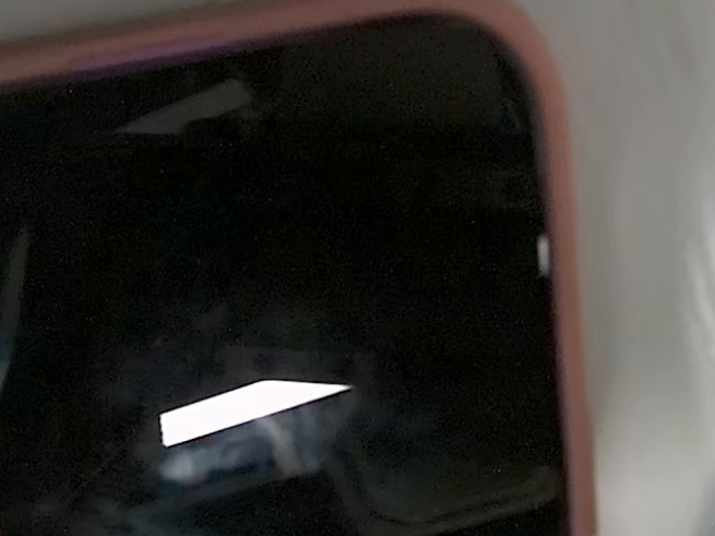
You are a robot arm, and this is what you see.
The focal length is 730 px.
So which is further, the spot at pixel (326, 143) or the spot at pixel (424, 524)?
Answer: The spot at pixel (424, 524)
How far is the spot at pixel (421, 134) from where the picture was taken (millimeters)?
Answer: 74 millimeters
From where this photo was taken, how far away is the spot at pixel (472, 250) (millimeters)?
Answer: 79 millimeters
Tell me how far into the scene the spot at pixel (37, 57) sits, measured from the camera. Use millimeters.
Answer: 72 millimeters
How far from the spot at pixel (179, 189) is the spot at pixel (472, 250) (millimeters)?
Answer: 32 millimeters
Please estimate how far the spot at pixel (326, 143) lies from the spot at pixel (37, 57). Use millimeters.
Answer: 30 millimeters
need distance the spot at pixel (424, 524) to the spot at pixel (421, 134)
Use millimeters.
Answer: 47 millimeters
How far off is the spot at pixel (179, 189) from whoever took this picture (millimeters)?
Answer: 77 millimeters
